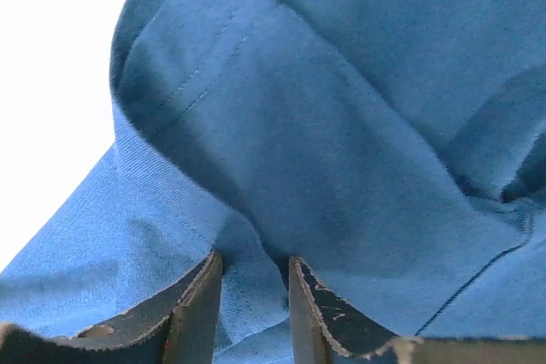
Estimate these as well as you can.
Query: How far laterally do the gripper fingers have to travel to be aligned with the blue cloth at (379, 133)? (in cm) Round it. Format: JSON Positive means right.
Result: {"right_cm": 4}
